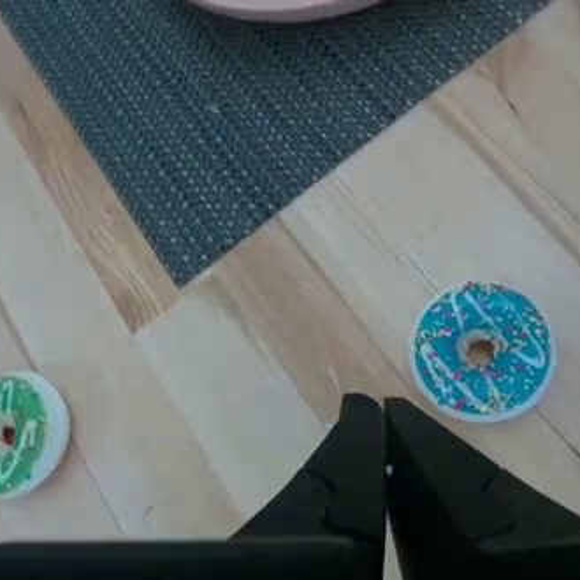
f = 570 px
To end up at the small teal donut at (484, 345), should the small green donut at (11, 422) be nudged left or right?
right
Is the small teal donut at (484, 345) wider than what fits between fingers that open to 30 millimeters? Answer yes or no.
yes
